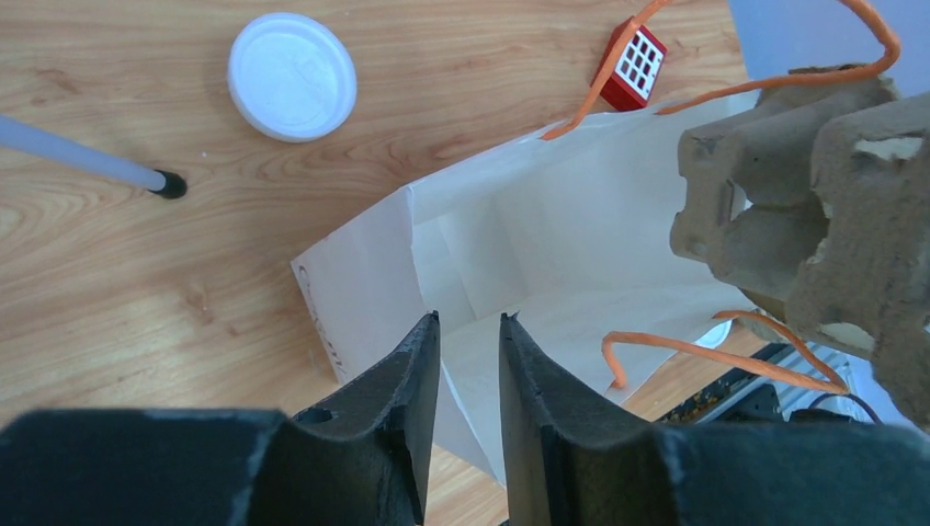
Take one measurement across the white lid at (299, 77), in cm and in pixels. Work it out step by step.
True size: about 9.2 cm
Edges: (228, 77), (354, 77)
Size in pixels = 354 - 228 = 126 px
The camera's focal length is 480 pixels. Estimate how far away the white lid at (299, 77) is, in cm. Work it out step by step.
Distance from the camera = focal length * true size / size in pixels = 480 * 9.2 / 126 = 35.0 cm
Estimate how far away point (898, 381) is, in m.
0.09
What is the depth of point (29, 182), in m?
0.32
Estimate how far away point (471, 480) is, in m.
0.45
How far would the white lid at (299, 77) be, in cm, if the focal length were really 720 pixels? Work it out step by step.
Distance from the camera = focal length * true size / size in pixels = 720 * 9.2 / 126 = 52.6 cm
